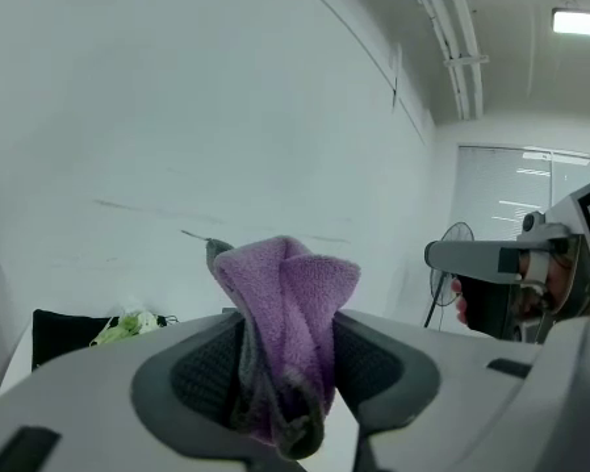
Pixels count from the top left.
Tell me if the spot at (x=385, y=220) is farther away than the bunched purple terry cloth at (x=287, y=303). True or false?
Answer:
True.
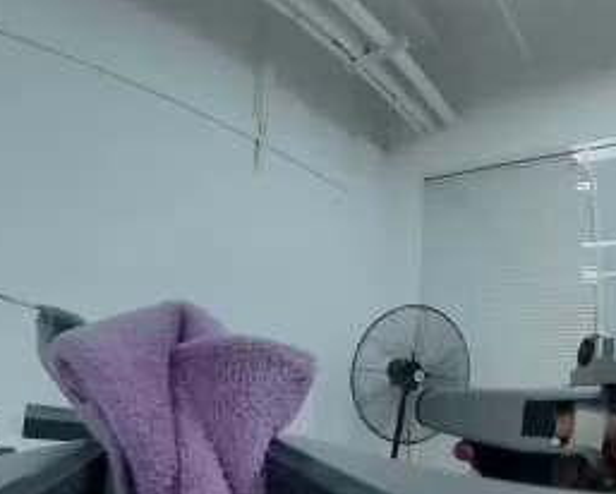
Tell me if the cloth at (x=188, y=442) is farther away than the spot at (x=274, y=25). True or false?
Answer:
False.
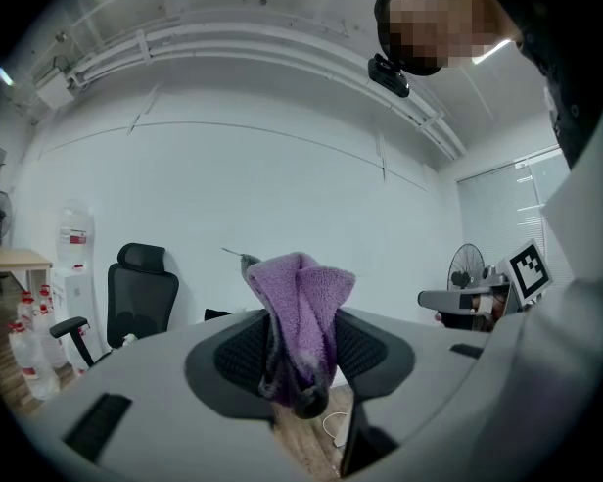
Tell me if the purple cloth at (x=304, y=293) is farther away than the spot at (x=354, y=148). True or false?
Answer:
False.
